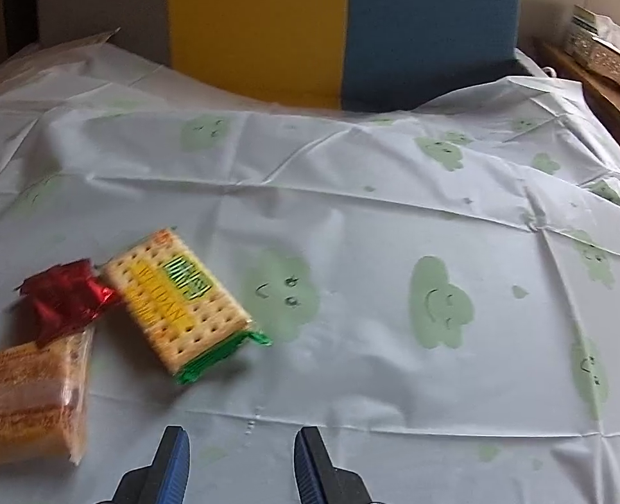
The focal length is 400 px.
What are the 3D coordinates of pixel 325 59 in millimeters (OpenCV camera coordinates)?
(47, -416, 777)

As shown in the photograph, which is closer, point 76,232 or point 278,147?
point 76,232

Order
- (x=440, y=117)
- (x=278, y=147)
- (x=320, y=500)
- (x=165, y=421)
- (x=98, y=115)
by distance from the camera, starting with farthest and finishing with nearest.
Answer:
(x=440, y=117) → (x=98, y=115) → (x=278, y=147) → (x=165, y=421) → (x=320, y=500)

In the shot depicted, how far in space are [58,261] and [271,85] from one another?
27.83 inches

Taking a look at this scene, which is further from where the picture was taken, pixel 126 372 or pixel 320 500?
pixel 126 372

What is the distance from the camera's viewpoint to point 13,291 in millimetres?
207

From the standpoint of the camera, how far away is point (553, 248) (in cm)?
28.3

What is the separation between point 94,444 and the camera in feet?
0.50

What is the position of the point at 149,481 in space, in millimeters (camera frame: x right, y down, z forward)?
(-38, 55, 77)

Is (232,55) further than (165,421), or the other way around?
(232,55)

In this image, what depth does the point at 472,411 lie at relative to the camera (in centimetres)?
18.8

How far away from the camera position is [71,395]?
0.15 metres

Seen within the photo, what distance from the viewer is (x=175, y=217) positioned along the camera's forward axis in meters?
0.26

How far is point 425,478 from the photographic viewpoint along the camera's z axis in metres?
0.16

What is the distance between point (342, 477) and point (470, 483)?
0.12 meters

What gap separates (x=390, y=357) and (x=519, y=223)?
18.1 centimetres

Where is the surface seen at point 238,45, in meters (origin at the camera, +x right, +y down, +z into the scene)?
(-0.132, -0.459, 0.770)

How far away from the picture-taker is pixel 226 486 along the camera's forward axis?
5.93 inches

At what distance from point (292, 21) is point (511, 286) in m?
0.72

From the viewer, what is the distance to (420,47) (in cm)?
73.7

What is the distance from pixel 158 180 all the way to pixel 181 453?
9.26 inches

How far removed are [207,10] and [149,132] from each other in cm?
57.0

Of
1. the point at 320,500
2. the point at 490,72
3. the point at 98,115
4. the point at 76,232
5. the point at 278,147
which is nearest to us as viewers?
the point at 320,500
